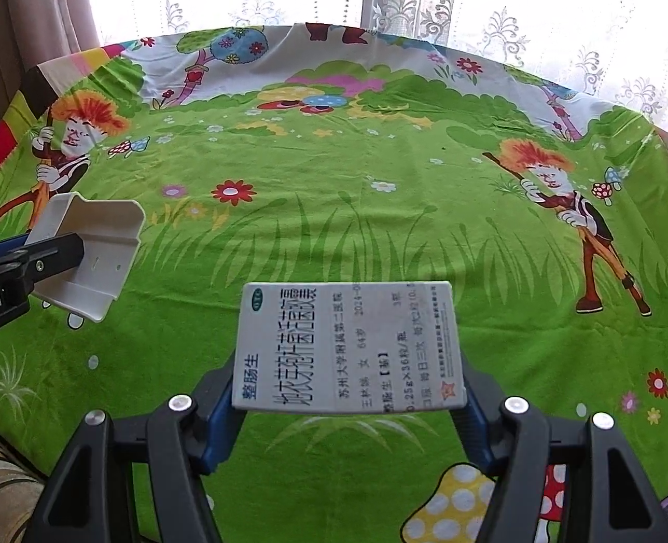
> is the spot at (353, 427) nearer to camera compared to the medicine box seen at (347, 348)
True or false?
False
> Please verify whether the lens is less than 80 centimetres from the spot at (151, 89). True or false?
True
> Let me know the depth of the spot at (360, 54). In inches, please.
~17 inches
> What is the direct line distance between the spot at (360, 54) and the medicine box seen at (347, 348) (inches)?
~19 inches
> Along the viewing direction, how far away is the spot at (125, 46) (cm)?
~35 centimetres
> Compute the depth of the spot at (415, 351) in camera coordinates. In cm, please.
~9 centimetres
